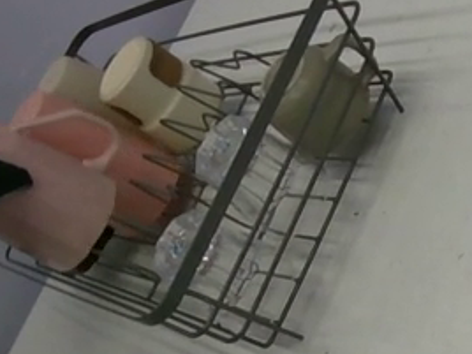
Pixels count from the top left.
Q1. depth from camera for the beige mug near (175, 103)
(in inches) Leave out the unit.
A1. 22.8

